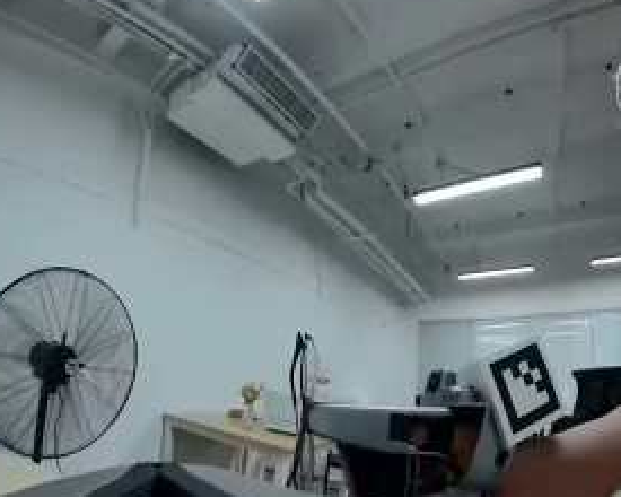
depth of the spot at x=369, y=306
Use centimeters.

about 592.8 cm

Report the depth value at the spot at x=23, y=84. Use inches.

about 62.2 in

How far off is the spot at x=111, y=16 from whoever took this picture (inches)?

about 70.3 in

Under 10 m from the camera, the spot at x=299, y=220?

yes

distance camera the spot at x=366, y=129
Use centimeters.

about 401.5 cm

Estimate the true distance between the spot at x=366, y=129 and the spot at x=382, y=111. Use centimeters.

about 30.7 cm

